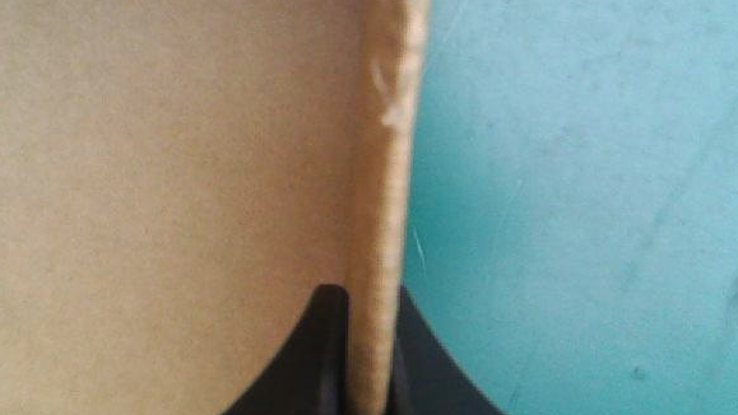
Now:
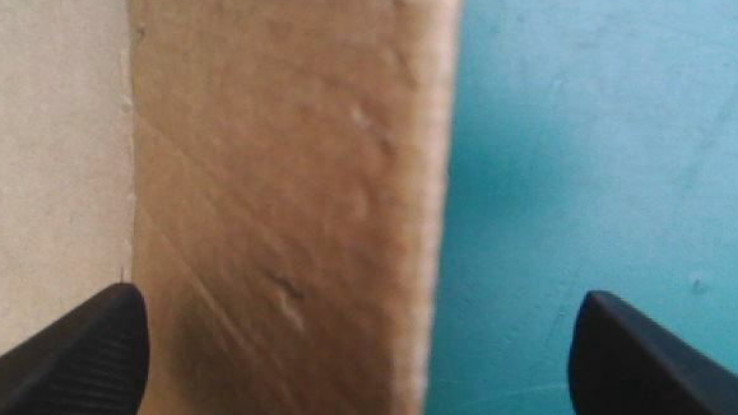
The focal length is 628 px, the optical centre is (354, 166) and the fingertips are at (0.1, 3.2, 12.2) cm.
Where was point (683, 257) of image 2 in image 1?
[625, 346]
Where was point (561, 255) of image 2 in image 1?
[519, 336]
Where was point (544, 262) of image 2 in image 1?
[504, 343]
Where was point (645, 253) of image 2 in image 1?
[592, 340]
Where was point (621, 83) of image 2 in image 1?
[573, 186]
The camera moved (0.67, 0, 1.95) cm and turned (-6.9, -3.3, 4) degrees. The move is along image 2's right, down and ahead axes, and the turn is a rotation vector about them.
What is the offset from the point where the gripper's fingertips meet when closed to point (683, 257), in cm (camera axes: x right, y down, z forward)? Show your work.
Same point in image 1: (625, 346)
Lens distortion: small
With the camera's turn undone = (625, 346) rotated by (6.9, 3.3, -4) degrees = (671, 250)
Disparity in x = 671 - 683 = -12 px
Pixels from centre = 671 - 354 = 317 px
Depth = (focal length * move right - pixels from centre * move ahead) / disparity = (628 * 0.67 - 317 * 1.95) / (-12) = (420.76 - 618.15) / (-12) = -197.39 / (-12) = 16.4 cm
Right of the camera = (x - centre x) * depth / focal length = (683 - 354) * 16.4 / 628 = 8.6 cm
Down from the camera = (y - centre y) * depth / focal length = (257 - 166) * 16.4 / 628 = 2.4 cm
Offset = (right, down, depth) - fingertips = (8.6, 2.4, 16.4) - (0.1, 3.2, 12.2) = (8.5, -0.8, 4.2) cm
If I closed now, would that point be between the fingertips? no
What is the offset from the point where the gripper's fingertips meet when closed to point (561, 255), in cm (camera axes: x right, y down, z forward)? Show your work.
Same point in image 1: (519, 336)
Lens distortion: small
With the camera's turn undone = (519, 336) rotated by (6.9, 3.3, -4) degrees = (563, 246)
Disparity in y = 246 - 255 = -9 px, too small to triangulate
Depth: about 17.1 cm
Right of the camera = (x - centre x) * depth / focal length = (561 - 354) * 17.1 / 628 = 5.6 cm
Down from the camera = (y - centre y) * depth / focal length = (255 - 166) * 17.1 / 628 = 2.4 cm
Offset = (right, down, depth) - fingertips = (5.6, 2.4, 17.1) - (0.1, 3.2, 12.2) = (5.5, -0.8, 4.9) cm
If I closed now, would that point be between the fingertips? no
